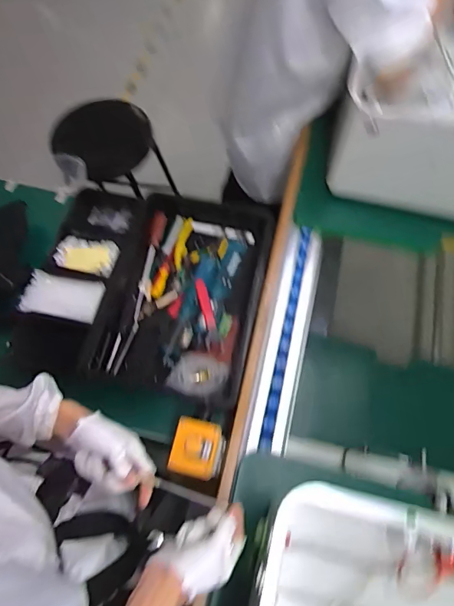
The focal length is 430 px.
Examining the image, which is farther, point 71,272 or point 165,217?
point 165,217

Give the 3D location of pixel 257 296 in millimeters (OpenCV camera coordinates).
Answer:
(62, -14, 881)

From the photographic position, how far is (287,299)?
85.5 cm

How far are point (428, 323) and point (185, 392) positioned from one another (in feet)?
2.538

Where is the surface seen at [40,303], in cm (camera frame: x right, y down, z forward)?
(-37.0, 0.0, 84.8)

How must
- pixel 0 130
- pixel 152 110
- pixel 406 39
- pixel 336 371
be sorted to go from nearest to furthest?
pixel 406 39
pixel 336 371
pixel 152 110
pixel 0 130

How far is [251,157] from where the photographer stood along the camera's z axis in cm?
112.9

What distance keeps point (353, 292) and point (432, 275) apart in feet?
0.707

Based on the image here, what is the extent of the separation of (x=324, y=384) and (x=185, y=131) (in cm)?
145.2

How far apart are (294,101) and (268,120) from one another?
0.081 meters

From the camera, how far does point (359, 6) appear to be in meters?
0.694

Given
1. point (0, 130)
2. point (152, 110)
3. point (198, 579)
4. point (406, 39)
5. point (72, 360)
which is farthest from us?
point (0, 130)

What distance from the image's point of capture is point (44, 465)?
579 mm

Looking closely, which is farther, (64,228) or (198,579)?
(64,228)

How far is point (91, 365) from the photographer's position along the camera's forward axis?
0.782m

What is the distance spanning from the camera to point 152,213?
0.978 metres

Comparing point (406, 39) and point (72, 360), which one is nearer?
point (406, 39)

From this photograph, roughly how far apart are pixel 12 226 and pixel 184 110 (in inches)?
52.75

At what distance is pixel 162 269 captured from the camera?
0.925 metres

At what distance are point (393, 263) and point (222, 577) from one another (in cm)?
96.3

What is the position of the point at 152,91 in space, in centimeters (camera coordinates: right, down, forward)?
(-34.3, -96.7, 196.4)

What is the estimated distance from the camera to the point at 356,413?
1.133 metres

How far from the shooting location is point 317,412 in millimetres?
1158
